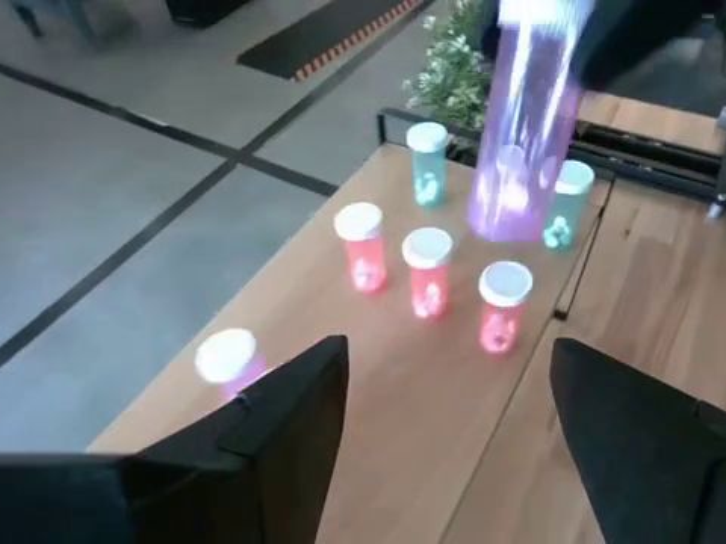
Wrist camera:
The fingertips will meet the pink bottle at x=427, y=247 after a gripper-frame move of 0.4 cm left, 2.4 cm down and 17.1 cm forward.
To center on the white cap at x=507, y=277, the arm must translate right.
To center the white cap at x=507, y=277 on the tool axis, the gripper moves 3.9 cm right and 3.4 cm down.
